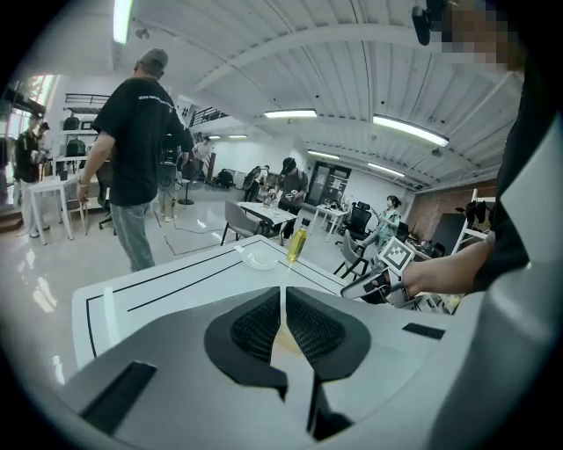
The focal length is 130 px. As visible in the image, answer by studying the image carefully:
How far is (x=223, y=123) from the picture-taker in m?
4.37

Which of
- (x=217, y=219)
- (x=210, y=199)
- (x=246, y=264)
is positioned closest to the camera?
(x=246, y=264)

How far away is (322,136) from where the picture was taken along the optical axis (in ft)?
12.92

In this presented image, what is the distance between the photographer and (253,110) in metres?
3.24

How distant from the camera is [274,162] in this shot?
4726 millimetres

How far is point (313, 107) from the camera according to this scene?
97.36 inches

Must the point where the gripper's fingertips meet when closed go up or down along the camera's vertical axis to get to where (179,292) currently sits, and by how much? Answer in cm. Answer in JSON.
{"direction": "down", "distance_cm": 13.1}

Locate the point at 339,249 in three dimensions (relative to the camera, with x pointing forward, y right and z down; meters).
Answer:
(3.349, 1.523, 0.692)

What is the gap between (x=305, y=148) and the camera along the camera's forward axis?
189.69 inches

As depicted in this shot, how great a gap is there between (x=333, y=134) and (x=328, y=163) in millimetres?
1553

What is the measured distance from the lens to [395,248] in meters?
0.26

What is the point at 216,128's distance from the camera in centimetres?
447.5

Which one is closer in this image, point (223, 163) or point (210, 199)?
point (210, 199)

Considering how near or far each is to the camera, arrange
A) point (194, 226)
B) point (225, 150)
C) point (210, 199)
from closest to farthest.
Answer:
point (194, 226)
point (210, 199)
point (225, 150)

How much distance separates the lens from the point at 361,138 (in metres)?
3.10

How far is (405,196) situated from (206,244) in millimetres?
6882

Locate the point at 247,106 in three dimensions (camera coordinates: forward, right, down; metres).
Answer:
(3.042, -1.005, -3.354)

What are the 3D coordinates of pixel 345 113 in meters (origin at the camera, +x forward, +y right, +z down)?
(2.301, 1.387, -2.434)

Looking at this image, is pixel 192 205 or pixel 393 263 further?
pixel 192 205

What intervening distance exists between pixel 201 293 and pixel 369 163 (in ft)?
17.58

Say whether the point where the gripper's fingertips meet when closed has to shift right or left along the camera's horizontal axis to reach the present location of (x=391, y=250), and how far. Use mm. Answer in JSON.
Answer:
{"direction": "right", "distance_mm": 247}

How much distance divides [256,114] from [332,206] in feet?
12.68

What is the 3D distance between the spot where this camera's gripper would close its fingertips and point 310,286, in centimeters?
42.3

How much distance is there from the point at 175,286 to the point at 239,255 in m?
0.26

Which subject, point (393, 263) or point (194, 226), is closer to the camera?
point (393, 263)

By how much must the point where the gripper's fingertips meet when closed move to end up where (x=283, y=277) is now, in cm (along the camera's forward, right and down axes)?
(36.4, -0.4, 14.8)

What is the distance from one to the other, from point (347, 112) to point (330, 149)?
7.705 feet
